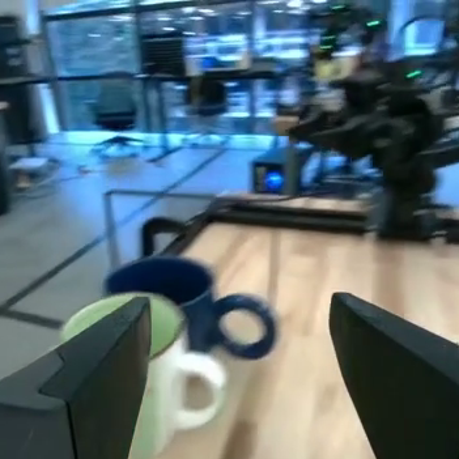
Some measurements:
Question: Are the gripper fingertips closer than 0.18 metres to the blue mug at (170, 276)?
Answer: No

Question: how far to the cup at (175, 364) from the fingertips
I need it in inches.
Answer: Looks like 7.5 inches.

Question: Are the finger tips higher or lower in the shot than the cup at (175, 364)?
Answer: In the shot, the finger tips appear higher than the cup at (175, 364).

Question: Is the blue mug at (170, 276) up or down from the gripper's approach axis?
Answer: Go down.

